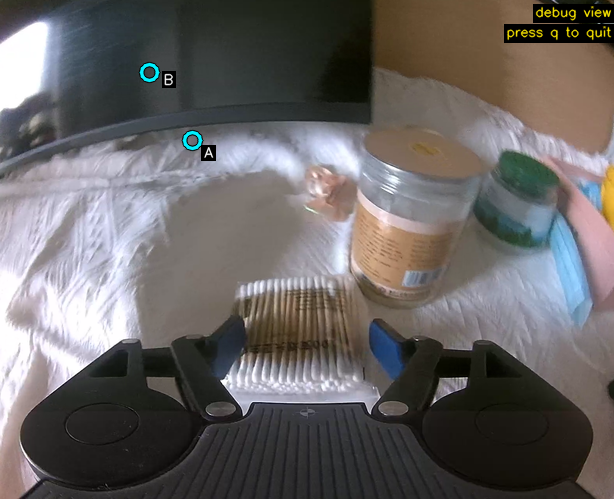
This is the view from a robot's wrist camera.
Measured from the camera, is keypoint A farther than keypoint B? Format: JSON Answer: {"estimate": true}
